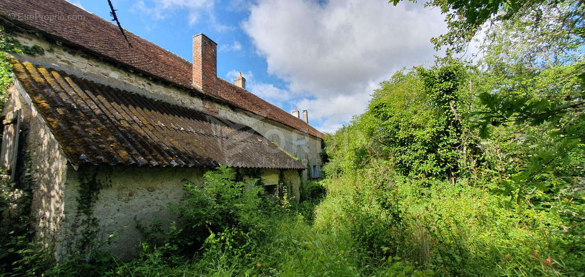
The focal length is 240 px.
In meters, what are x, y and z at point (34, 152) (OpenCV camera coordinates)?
(-4.48, 0.24, 4.11)

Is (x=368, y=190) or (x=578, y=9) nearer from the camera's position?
(x=578, y=9)

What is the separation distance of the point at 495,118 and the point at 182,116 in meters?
7.56

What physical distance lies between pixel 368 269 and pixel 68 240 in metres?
4.62

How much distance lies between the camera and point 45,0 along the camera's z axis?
7.12 metres

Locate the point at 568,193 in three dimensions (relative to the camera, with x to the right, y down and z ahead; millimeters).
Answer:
(5369, 1073, 4602)

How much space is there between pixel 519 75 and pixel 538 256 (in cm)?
706

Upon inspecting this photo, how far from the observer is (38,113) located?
389 cm

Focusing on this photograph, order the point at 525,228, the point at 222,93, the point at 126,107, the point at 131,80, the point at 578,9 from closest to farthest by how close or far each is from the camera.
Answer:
the point at 578,9
the point at 525,228
the point at 126,107
the point at 131,80
the point at 222,93

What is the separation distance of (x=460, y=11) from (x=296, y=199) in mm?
8404

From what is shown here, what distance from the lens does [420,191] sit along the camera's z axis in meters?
8.27

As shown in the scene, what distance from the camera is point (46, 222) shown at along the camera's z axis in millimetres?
3742

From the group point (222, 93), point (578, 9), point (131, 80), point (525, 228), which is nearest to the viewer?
point (578, 9)

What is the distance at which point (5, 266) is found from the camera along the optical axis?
11.9ft

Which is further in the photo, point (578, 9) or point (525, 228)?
point (525, 228)

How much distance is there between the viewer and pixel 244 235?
478 centimetres

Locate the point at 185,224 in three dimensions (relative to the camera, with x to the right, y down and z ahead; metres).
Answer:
(-2.23, 1.80, 4.94)

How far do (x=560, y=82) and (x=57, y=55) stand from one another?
10.4m

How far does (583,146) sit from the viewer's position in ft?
8.45

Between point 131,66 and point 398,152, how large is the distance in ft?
32.9

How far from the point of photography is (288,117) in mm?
20594

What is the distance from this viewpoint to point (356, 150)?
13.2 meters

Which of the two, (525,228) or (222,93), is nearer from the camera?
(525,228)
